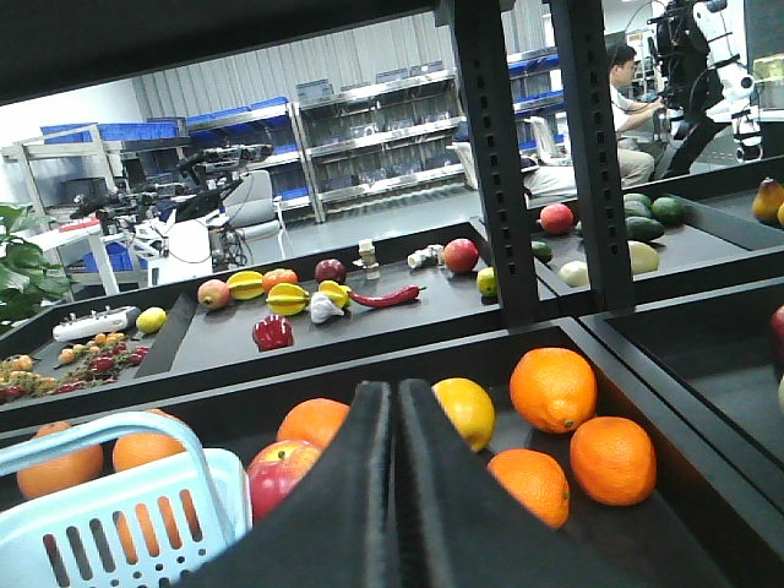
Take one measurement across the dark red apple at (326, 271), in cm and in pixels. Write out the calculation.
Real size ≈ 7.3 cm
Endpoints: (315, 271), (346, 271)
Apparent size = 346 - 315 = 31 px
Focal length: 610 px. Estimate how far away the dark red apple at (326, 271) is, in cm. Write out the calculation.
Depth = focal length · real size / apparent size = 610 · 7.3 / 31 = 143.6 cm
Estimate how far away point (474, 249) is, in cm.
133.7
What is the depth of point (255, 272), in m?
1.591
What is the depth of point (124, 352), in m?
1.260
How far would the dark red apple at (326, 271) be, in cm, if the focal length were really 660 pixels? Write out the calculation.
Depth = focal length · real size / apparent size = 660 · 7.3 / 31 = 155.4 cm
